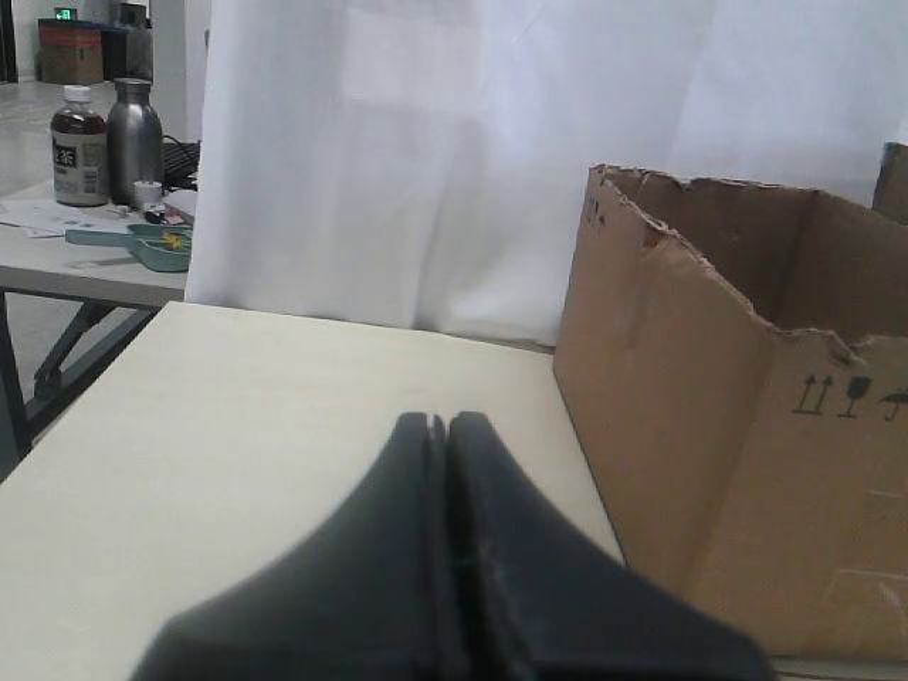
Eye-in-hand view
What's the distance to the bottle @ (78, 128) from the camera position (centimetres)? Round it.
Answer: 101 cm
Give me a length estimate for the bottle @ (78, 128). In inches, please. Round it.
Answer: 7 in
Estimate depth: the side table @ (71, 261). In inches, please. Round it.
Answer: 33 in
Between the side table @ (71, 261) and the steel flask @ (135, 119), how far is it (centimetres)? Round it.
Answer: 37 cm
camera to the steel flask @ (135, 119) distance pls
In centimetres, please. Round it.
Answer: 112 cm
